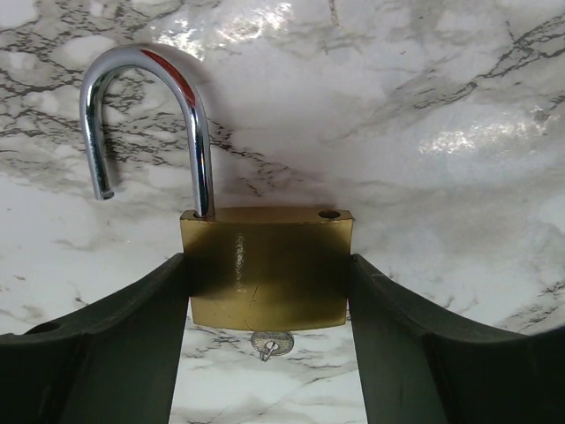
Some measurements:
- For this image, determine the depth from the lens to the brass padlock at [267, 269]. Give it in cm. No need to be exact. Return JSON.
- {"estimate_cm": 13}
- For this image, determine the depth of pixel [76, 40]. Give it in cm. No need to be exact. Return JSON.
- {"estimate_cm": 13}
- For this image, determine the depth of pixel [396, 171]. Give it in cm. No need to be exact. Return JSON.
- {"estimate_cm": 14}
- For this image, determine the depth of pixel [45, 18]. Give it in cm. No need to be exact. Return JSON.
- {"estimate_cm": 12}
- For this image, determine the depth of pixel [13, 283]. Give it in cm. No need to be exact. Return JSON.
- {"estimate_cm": 19}
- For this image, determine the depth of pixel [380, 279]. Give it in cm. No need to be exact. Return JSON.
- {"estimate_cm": 11}
